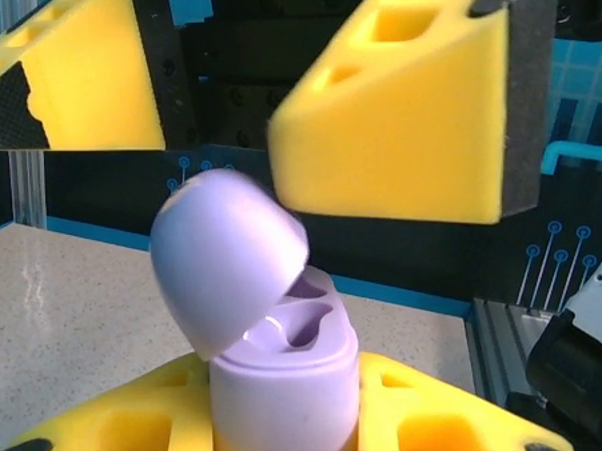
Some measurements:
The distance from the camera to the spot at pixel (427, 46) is 0.07 meters.
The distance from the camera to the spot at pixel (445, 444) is 0.07 meters.
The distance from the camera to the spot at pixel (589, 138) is 0.67 meters.
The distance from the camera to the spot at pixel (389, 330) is 0.66 meters.
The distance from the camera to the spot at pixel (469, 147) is 0.08 meters.
